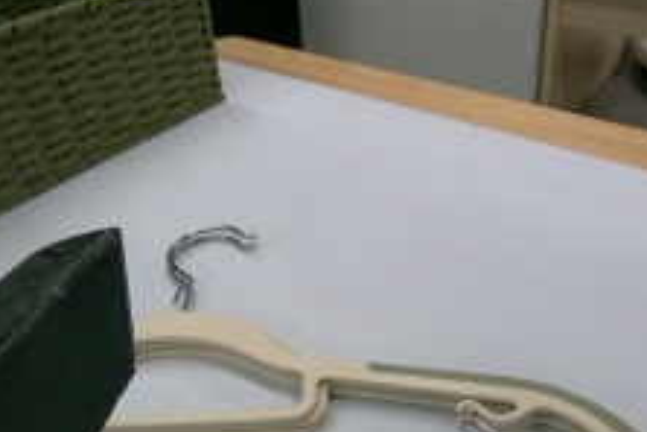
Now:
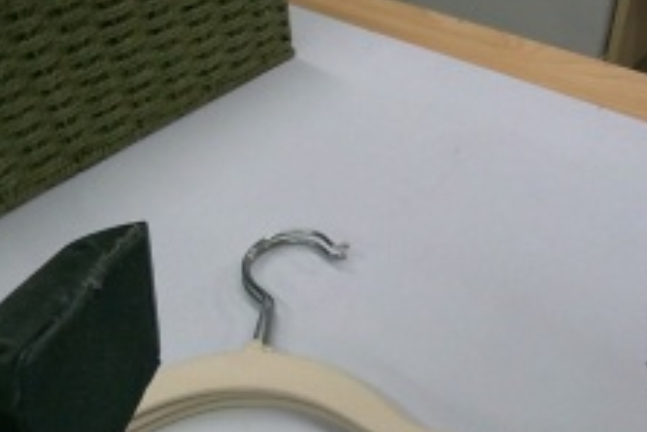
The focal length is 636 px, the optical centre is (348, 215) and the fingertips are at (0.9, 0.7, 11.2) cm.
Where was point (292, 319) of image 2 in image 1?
[208, 293]
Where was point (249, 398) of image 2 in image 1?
[167, 349]
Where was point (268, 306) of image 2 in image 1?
[187, 283]
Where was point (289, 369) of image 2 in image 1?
[198, 322]
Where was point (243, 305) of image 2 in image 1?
[166, 283]
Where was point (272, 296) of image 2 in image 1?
[192, 276]
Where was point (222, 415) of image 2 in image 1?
[148, 364]
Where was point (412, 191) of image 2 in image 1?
[316, 195]
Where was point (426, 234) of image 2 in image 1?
[326, 226]
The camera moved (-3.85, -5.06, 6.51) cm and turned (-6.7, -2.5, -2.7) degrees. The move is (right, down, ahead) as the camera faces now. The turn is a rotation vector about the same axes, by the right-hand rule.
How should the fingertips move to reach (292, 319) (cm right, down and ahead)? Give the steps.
Same point in image 1: (208, 293)
Lens distortion: small
Corrected for the turn = (208, 293) rotated by (6.7, 2.5, 2.7) degrees = (236, 212)
Disparity in y = 212 − 319 = -107 px
Pixels from centre = 212 − 215 = -3 px
Depth = (focal length × move down − pixels from centre × move ahead) ÷ disparity = (636 × (-5.06) − (-3) × 6.51) ÷ (-107) = (-3218.16 − (-19.53)) ÷ (-107) = -3198.63 ÷ (-107) = 29.9 cm
Right of the camera = (x − centre x) × depth ÷ focal length = (292 − 348) × 29.9 ÷ 636 = -2.6 cm
Down from the camera = (y − centre y) × depth ÷ focal length = (319 − 215) × 29.9 ÷ 636 = 4.9 cm
Offset = (right, down, depth) − fingertips = (-2.6, 4.9, 29.9) − (0.9, 0.7, 11.2) = (-3.5, 4.2, 18.7) cm
Between the fingers? no
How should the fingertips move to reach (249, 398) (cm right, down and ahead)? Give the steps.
Same point in image 1: (167, 349)
Lens distortion: small
Corrected for the turn = (167, 349) rotated by (6.7, 2.5, 2.7) degrees = (195, 264)
Disparity in y = 264 − 398 = -134 px
Pixels from centre = 264 − 215 = 49 px
Depth = (focal length × move down − pixels from centre × move ahead) ÷ disparity = (636 × (-5.06) − 49 × 6.51) ÷ (-134) = (-3218.16 − 318.99) ÷ (-134) = -3537.15 ÷ (-134) = 26.4 cm
Right of the camera = (x − centre x) × depth ÷ focal length = (249 − 348) × 26.4 ÷ 636 = -4.1 cm
Down from the camera = (y − centre y) × depth ÷ focal length = (398 − 215) × 26.4 ÷ 636 = 7.6 cm
Offset = (right, down, depth) − fingertips = (-4.1, 7.6, 26.4) − (0.9, 0.7, 11.2) = (-5.0, 6.9, 15.2) cm
Between the fingers? no
